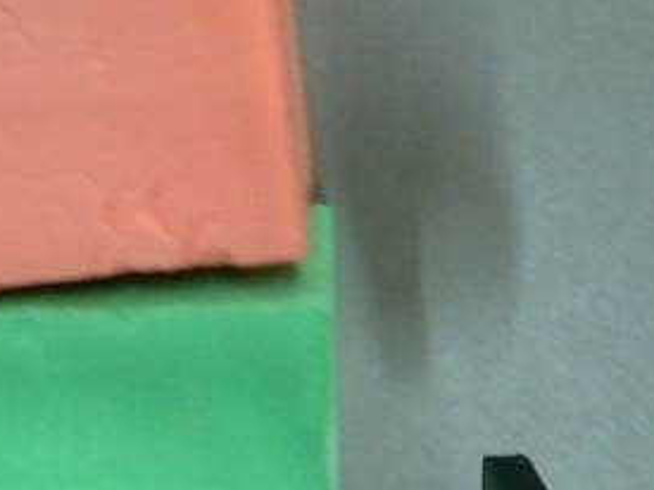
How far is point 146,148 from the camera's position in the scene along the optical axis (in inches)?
4.66

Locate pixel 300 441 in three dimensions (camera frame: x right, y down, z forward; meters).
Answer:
(-0.004, 0.026, 0.126)

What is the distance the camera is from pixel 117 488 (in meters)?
0.127

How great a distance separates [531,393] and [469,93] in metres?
0.063

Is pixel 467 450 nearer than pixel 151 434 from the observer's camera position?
No

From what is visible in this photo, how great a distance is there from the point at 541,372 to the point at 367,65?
2.82 inches

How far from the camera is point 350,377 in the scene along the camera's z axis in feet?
0.634

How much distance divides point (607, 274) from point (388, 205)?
4.6 cm

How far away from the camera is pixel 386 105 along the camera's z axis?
0.588 ft

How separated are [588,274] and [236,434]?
0.300 ft

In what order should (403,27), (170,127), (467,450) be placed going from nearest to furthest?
(170,127), (403,27), (467,450)

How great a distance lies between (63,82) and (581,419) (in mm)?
130

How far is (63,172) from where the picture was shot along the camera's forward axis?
119 millimetres

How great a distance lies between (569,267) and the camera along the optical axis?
0.616 ft

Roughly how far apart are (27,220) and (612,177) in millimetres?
115

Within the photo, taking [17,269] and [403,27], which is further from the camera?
[403,27]

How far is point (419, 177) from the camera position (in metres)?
0.183

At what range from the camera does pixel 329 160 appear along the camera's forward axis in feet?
0.596

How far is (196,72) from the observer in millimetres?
116

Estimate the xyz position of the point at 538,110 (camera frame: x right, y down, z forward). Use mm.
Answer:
(41, -26, 180)

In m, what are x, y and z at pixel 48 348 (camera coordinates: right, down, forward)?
(-0.037, 0.014, 0.122)

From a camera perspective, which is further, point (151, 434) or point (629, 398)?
point (629, 398)

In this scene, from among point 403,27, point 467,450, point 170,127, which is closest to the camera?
point 170,127
